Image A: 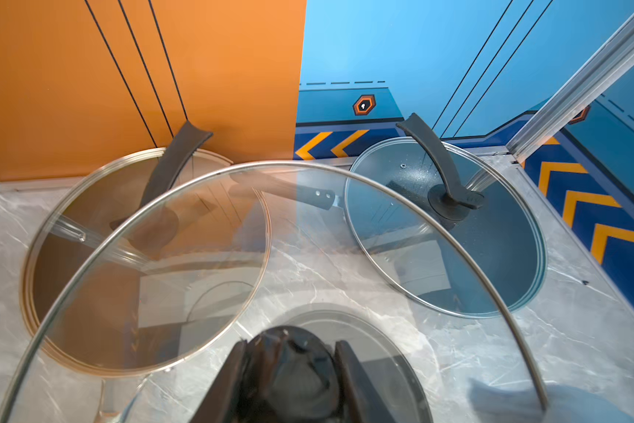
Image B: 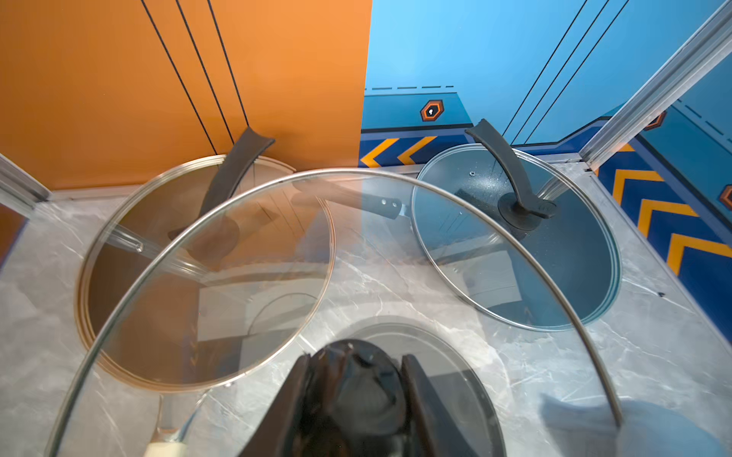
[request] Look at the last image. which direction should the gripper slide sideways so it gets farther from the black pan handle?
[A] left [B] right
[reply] A
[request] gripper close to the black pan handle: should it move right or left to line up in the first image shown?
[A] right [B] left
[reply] A
